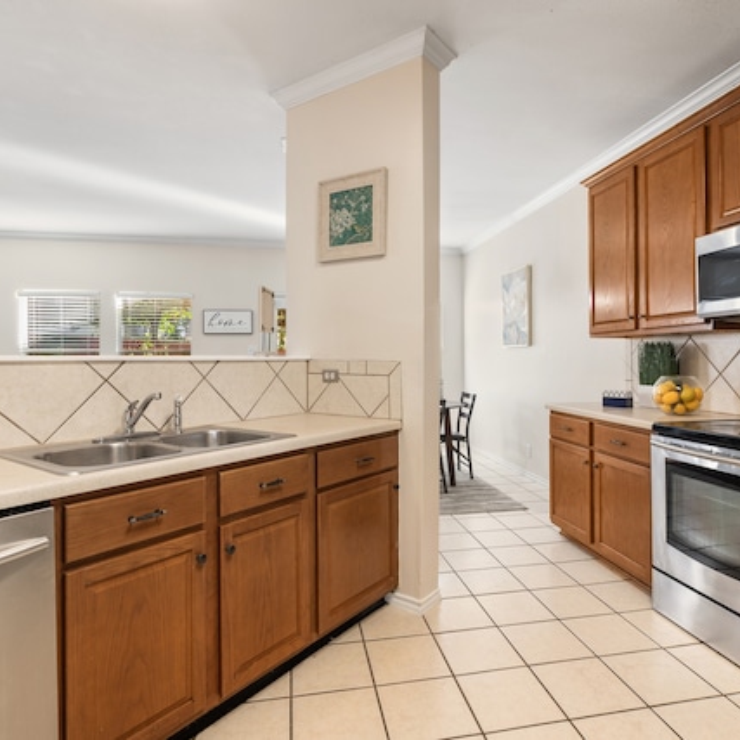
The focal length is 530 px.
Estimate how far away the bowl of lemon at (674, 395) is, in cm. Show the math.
Endpoints: (652, 395), (703, 395)
True size ≈ 27.1 cm
Size in pixels = 703 - 652 = 51 px
Distance = focal length × true size / size in pixels = 530 × 27.1 / 51 = 281.6 cm
